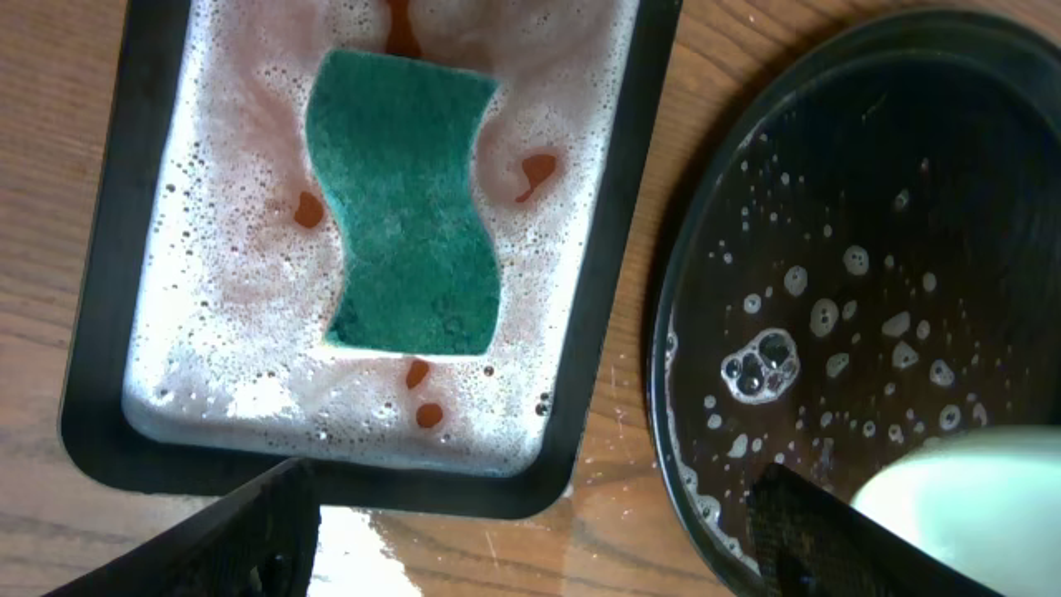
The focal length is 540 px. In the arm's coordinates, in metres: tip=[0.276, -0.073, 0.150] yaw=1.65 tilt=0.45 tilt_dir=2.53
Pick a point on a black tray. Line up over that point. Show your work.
Black tray: at (138, 465)
Where the gripper would land: (437, 346)
Offset right in the image ≈ -0.109 m
Offset up in the image ≈ -0.039 m
Image right, in the arm's axes = (cos(yaw), sin(yaw)) = (cos(1.65), sin(1.65)) = (-0.079, 0.997)
Image up, in the arm's axes = (-sin(yaw), cos(yaw)) = (-0.997, -0.079)
Move = offset right × image right + offset up × image up = -0.109 × (-0.079, 0.997) + (-0.039) × (-0.997, -0.079) = (0.047, -0.106) m
New position = tip + move = (0.276, -0.073) + (0.047, -0.106) = (0.323, -0.179) m
Length of the move = √(0.047² + (-0.106)²) = 0.116 m
Lined up before the move (within 0.02 m)? 0.116 ≥ 0.02, so no
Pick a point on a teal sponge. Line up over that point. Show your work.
Teal sponge: at (395, 108)
Where the gripper would land: (437, 346)
Offset right in the image ≈ -0.015 m
Offset up in the image ≈ 0.092 m
Image right, in the arm's axes = (cos(yaw), sin(yaw)) = (cos(1.65), sin(1.65)) = (-0.079, 0.997)
Image up, in the arm's axes = (-sin(yaw), cos(yaw)) = (-0.997, -0.079)
Move = offset right × image right + offset up × image up = -0.015 × (-0.079, 0.997) + 0.092 × (-0.997, -0.079) = (-0.091, -0.022) m
New position = tip + move = (0.276, -0.073) + (-0.091, -0.022) = (0.185, -0.095) m
Length of the move = √((-0.091)² + (-0.022)²) = 0.094 m
Lined up before the move (within 0.02 m)? 0.094 ≥ 0.02, so no
